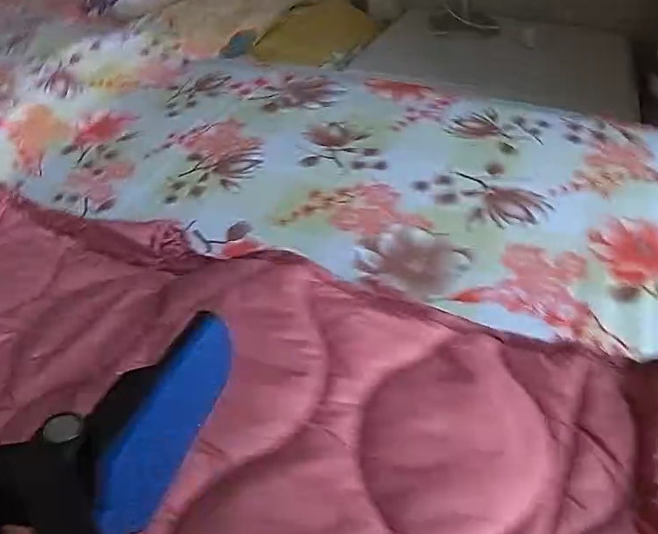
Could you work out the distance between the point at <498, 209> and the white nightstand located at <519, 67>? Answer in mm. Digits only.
621
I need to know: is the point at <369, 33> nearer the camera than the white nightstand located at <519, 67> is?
nope
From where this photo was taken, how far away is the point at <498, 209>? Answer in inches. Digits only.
15.3
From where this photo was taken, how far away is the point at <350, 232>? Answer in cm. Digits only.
39.5
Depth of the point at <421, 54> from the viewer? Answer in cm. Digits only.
95.8
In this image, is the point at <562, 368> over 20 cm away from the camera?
yep
